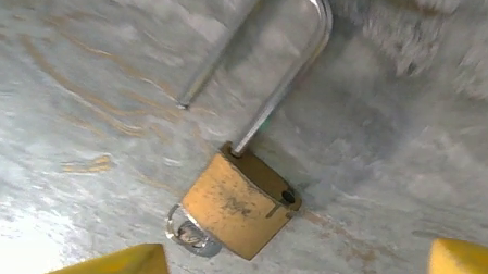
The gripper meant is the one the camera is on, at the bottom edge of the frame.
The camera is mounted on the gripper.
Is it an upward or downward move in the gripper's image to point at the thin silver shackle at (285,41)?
up
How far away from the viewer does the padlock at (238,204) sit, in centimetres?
13 cm
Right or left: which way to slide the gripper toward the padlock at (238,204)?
left
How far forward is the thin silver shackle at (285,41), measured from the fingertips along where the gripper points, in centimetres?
5 cm
